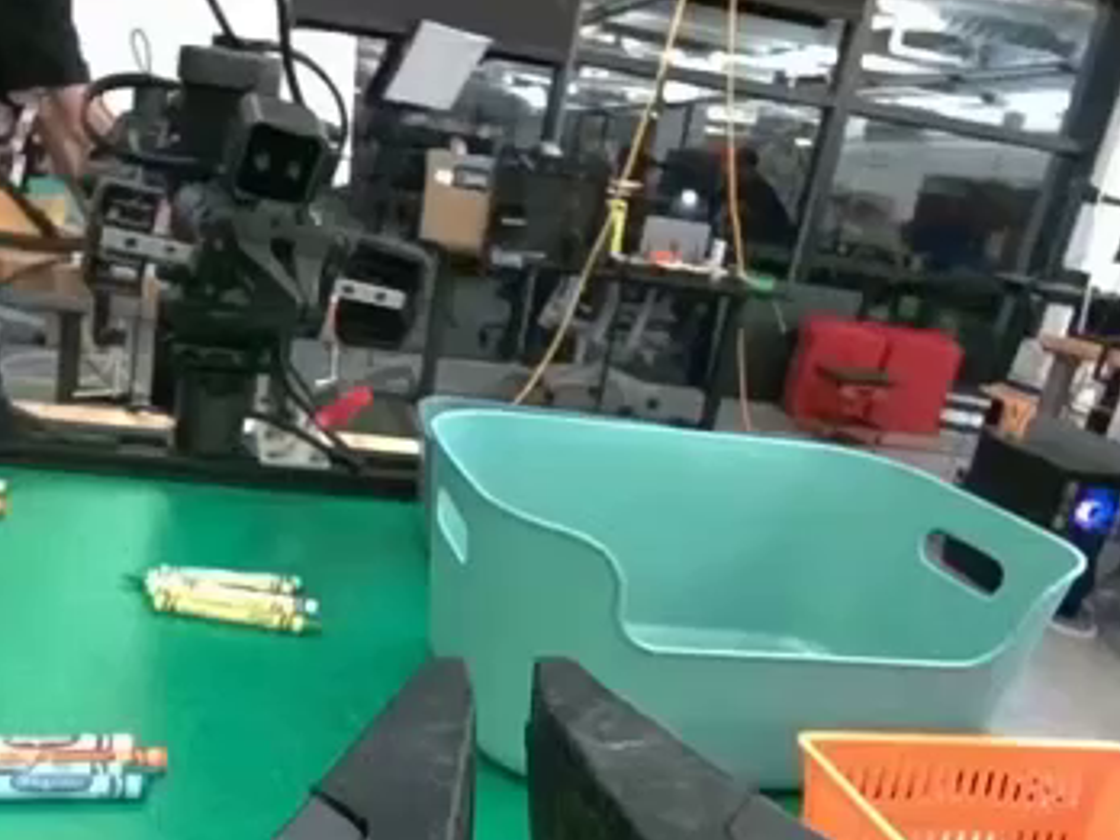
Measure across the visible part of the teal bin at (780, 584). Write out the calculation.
Real size ≈ 25.6 cm
Opposite edges: (432, 584), (1042, 624)
Size in pixels = sqrt((1042 - 432)^2 + (624 - 584)^2) = 611 px
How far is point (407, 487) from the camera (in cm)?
76.5
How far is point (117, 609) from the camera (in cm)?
53.1
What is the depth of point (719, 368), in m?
4.598
